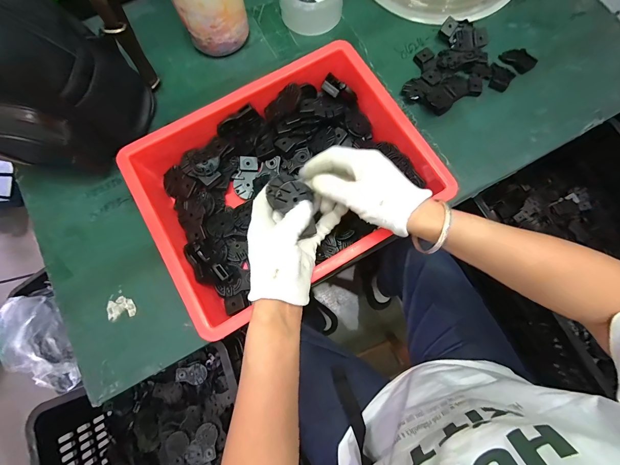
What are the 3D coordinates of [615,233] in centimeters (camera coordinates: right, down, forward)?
(68.0, 0.2, 63.9)

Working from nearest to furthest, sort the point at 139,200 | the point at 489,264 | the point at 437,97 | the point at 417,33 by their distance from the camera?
the point at 489,264
the point at 139,200
the point at 437,97
the point at 417,33

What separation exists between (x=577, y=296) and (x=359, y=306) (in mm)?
851

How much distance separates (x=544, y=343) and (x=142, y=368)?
733 mm

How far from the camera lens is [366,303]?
108.5cm

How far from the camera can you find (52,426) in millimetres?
509

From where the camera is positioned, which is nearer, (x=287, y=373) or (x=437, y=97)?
(x=287, y=373)

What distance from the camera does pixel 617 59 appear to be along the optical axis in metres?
0.468

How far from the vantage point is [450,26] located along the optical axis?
1.547 ft

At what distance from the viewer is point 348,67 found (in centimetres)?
39.7

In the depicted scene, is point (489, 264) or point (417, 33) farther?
point (417, 33)

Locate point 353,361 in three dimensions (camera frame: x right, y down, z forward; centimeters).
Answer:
(8.6, 25.2, 56.4)

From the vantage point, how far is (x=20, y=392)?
104.0cm

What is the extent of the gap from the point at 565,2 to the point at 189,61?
0.660 metres

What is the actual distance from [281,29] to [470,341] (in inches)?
25.23

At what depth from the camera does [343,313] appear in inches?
43.10

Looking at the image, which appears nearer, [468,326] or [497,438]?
[497,438]

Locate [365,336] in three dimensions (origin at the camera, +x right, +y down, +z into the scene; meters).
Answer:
(0.206, 0.388, 1.075)

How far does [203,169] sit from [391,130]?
26.0 cm

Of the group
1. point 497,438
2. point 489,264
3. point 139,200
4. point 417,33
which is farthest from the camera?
point 417,33

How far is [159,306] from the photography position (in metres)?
0.405

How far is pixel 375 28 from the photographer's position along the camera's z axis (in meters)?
0.501

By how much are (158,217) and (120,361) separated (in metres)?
0.202
